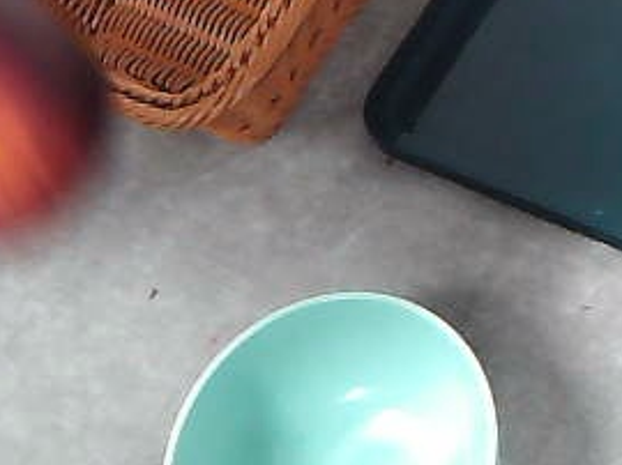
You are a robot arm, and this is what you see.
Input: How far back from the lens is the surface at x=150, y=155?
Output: 52.3 cm
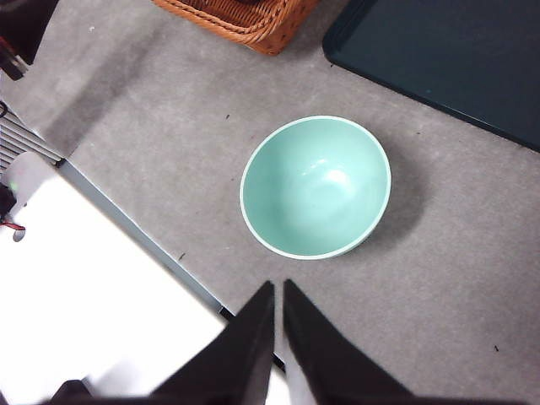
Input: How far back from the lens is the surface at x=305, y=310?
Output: 9.8 cm
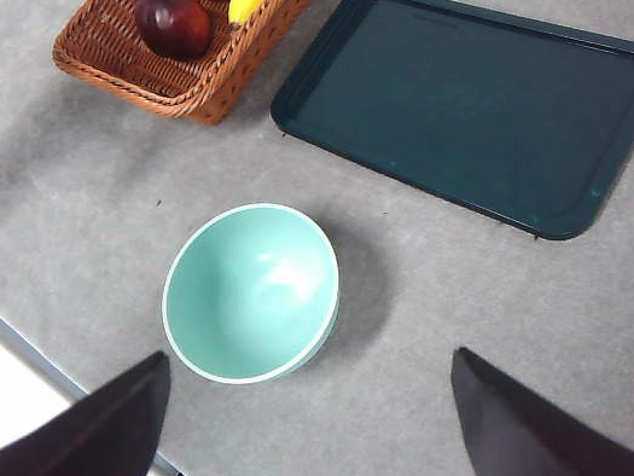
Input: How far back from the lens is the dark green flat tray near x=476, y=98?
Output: 41.4 cm
